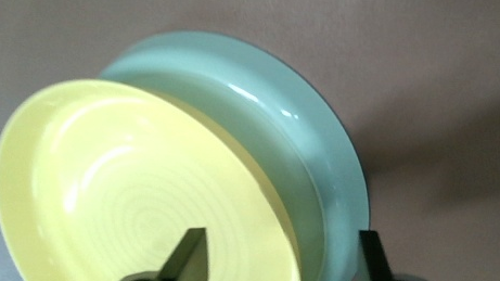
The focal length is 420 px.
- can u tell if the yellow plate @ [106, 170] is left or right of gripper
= left
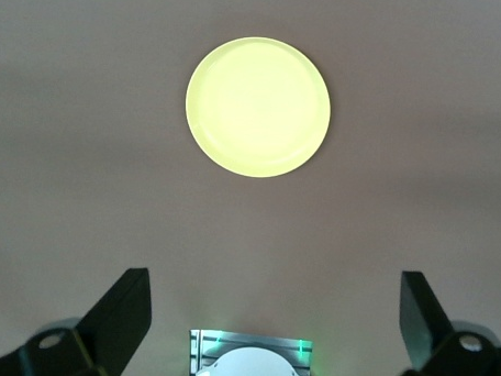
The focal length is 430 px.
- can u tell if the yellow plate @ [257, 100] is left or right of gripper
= left
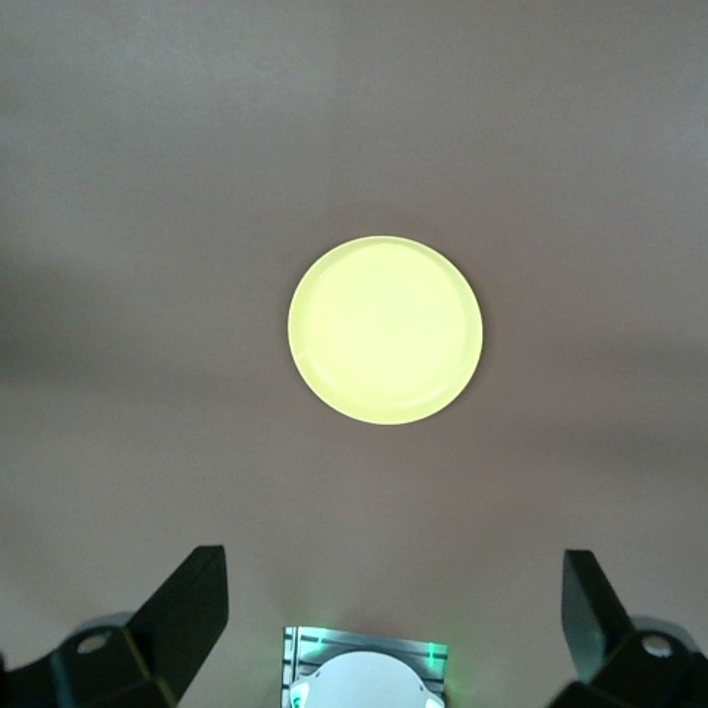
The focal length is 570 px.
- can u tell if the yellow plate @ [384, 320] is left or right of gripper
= left
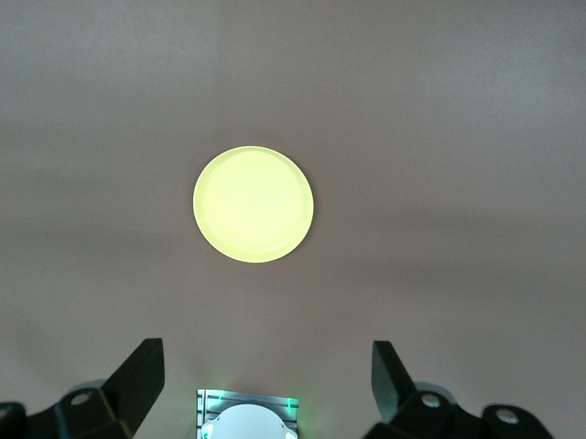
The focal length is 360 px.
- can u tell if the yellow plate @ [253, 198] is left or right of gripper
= left
